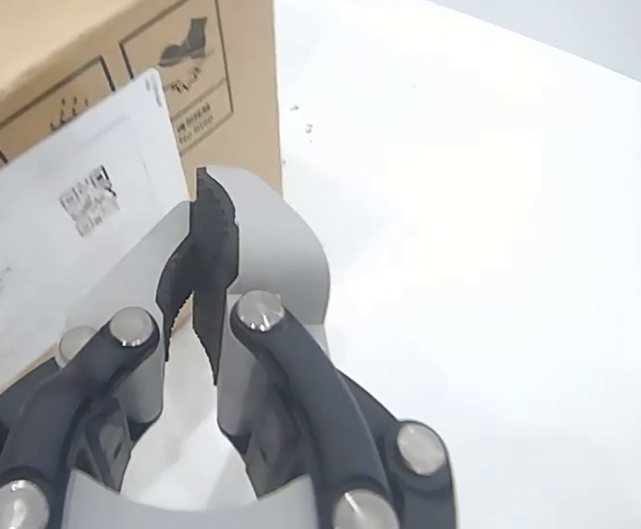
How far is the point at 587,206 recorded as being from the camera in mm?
266

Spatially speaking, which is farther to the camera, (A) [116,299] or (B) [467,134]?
(B) [467,134]

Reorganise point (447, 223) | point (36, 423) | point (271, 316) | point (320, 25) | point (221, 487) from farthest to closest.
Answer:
point (320, 25)
point (447, 223)
point (221, 487)
point (271, 316)
point (36, 423)

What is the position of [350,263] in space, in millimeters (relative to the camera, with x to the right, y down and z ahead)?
(14, 0, 246)

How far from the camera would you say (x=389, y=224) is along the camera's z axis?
257 millimetres

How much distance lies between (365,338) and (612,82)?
0.749 feet

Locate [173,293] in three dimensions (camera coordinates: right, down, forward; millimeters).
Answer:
(-33, 7, 100)

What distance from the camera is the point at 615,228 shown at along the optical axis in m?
0.26

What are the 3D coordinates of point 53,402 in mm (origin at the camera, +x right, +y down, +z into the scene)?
(-40, 22, 65)

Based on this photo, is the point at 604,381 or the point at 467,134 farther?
the point at 467,134

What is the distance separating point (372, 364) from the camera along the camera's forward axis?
0.732ft

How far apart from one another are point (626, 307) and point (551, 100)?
0.430ft

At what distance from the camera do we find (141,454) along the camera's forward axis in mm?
197

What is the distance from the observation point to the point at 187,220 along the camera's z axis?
0.12 metres

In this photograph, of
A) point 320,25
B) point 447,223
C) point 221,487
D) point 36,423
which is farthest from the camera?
point 320,25

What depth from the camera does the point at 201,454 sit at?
0.657ft

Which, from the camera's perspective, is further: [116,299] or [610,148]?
[610,148]

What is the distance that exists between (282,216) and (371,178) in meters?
0.17

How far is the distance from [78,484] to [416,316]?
19.1 cm

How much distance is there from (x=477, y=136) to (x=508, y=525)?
0.633 ft

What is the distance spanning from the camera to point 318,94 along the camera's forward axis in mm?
301

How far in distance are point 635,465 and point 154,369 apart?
0.20m

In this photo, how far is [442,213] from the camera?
0.26m
